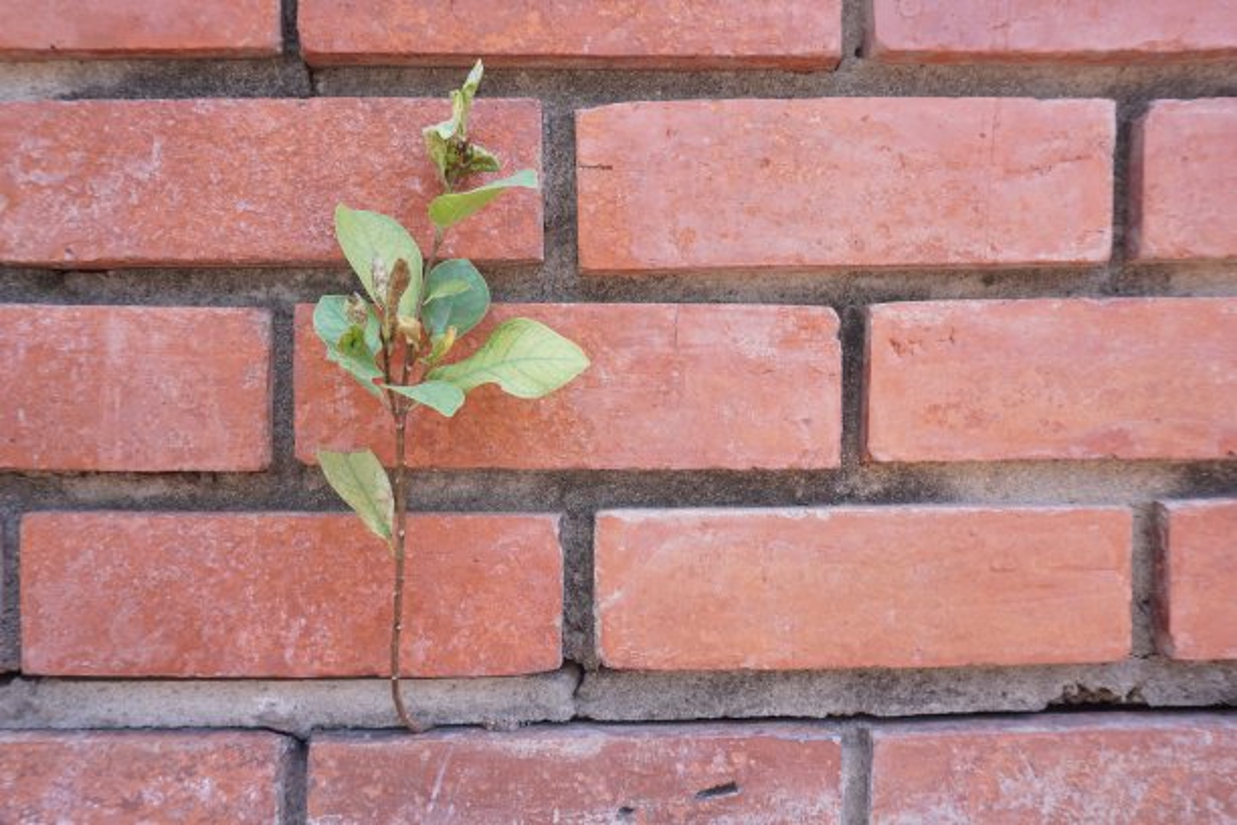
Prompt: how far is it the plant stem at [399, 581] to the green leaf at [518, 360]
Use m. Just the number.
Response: 0.098

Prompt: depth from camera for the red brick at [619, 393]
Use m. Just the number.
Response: 0.440

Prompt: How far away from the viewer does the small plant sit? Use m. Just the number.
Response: 0.404

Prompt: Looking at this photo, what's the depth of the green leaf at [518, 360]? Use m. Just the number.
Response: 0.400

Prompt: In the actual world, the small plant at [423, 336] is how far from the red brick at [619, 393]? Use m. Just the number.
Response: 0.085

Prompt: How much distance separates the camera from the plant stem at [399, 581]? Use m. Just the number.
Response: 0.413

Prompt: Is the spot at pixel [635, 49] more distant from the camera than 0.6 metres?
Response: nope

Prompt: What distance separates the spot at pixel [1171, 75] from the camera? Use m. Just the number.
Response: 0.454

